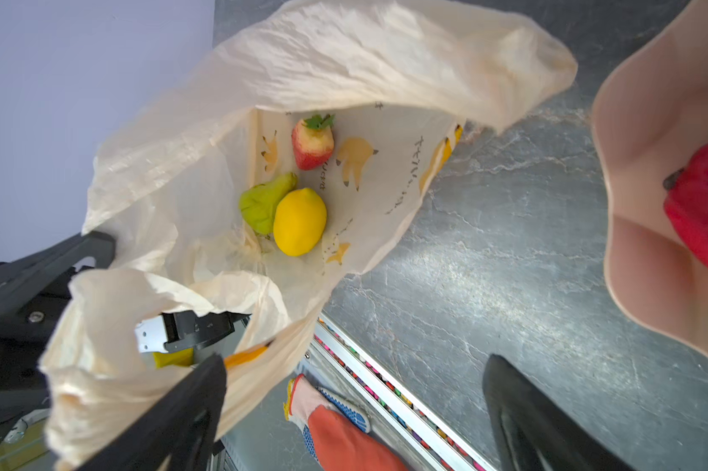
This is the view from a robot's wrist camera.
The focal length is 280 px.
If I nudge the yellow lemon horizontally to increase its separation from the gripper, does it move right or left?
left

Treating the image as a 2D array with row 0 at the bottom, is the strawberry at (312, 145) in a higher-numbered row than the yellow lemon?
yes

